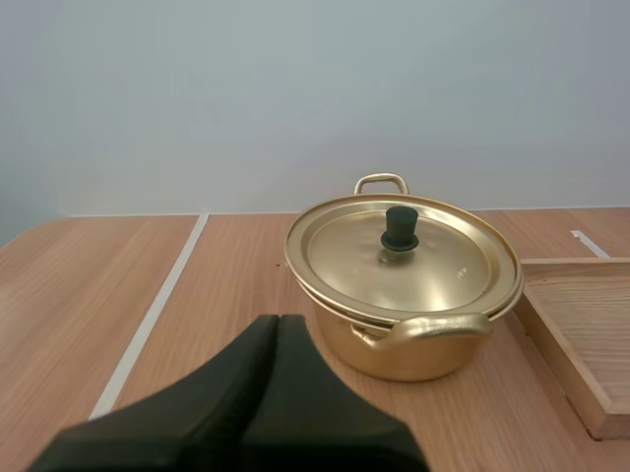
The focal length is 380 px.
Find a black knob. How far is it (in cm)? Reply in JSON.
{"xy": [399, 238], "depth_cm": 27.4}
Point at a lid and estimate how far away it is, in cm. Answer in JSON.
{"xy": [390, 258], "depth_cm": 26.9}
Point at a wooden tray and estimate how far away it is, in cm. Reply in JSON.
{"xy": [572, 310], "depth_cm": 31.8}
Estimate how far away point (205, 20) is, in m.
0.384
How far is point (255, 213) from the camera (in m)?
0.502
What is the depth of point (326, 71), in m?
0.411
